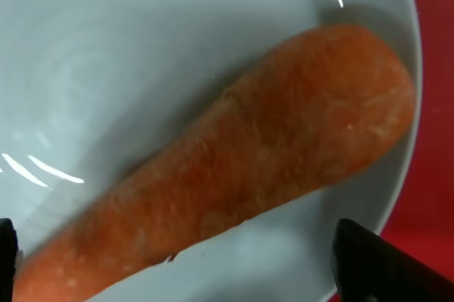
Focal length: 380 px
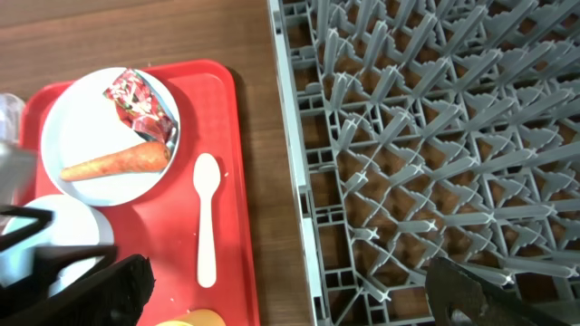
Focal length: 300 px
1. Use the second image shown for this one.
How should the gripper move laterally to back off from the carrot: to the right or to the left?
Right
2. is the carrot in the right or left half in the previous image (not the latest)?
Right
